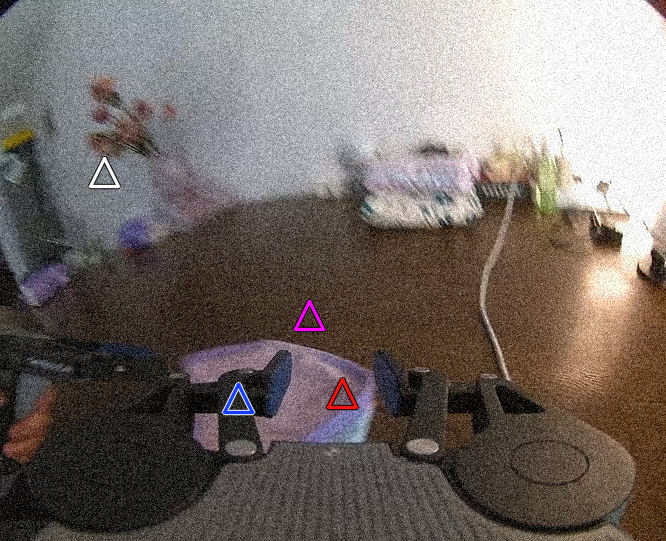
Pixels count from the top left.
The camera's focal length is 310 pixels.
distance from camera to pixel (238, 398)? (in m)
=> 0.078m
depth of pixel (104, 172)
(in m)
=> 1.217m
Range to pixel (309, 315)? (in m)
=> 0.312m
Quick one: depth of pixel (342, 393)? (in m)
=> 0.212m
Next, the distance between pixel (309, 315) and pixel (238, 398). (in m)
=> 0.234m
